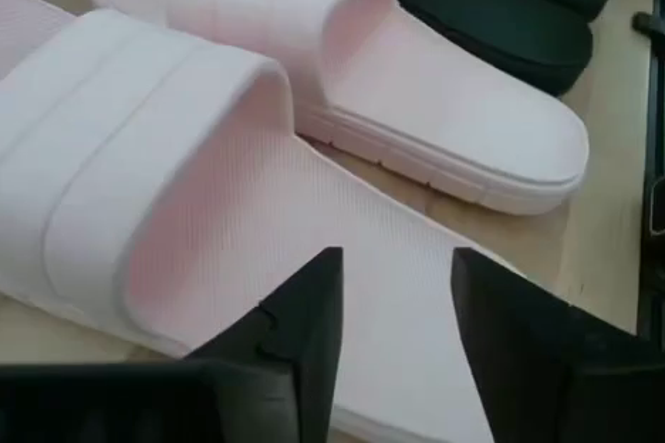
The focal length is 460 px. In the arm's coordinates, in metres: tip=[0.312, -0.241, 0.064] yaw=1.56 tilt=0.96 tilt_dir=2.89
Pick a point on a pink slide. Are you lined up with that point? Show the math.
Pink slide: at (118, 188)
Going straight down, the gripper lands at: (337, 333)
Error right in the picture: about -0.070 m
Error up in the picture: about 0.022 m
Picture right, in the arm's axes = (cos(yaw), sin(yaw)) = (cos(1.56), sin(1.56)) = (0.011, 1.000)
Picture up, in the arm's axes = (-sin(yaw), cos(yaw)) = (-1.000, 0.011)
Move = error right * picture right + error up * picture up = -0.070 * (0.011, 1.000) + 0.022 * (-1.000, 0.011) = (-0.023, -0.070) m
Goal = tip + move = (0.312, -0.241) + (-0.023, -0.070) = (0.289, -0.311) m
Distance to move = sqrt((-0.023)^2 + (-0.070)^2) = 0.074 m
Lined up (within 0.02 m)? 0.074 >= 0.02, so no
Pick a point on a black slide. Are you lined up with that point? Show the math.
Black slide: at (509, 26)
Going straight down, the gripper lands at: (337, 333)
Error right in the picture: about 0.099 m
Error up in the picture: about 0.190 m
Picture right, in the arm's axes = (cos(yaw), sin(yaw)) = (cos(1.56), sin(1.56)) = (0.011, 1.000)
Picture up, in the arm's axes = (-sin(yaw), cos(yaw)) = (-1.000, 0.011)
Move = error right * picture right + error up * picture up = 0.099 * (0.011, 1.000) + 0.190 * (-1.000, 0.011) = (-0.189, 0.101) m
Goal = tip + move = (0.312, -0.241) + (-0.189, 0.101) = (0.123, -0.140) m
Distance to move = sqrt((-0.189)^2 + 0.101^2) = 0.214 m
Lined up (within 0.02 m)? 0.214 >= 0.02, so no
